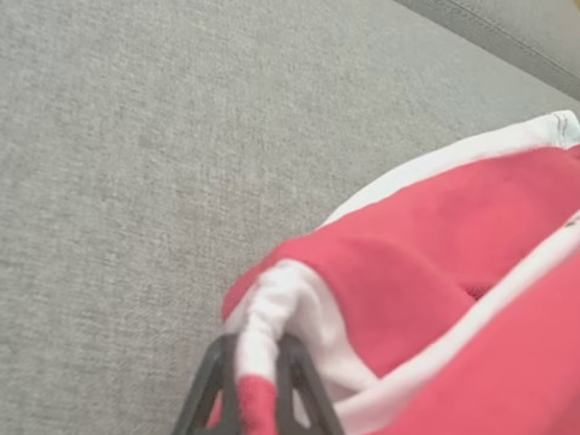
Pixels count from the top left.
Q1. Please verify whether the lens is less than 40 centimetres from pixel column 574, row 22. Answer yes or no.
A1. No

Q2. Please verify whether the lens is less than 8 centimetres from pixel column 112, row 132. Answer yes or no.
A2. No

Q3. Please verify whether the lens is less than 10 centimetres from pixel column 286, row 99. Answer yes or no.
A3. No

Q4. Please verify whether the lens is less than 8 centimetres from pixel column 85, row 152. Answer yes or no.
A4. No

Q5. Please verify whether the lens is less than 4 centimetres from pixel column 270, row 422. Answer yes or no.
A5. No

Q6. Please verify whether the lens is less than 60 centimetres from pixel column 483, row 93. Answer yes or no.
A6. Yes

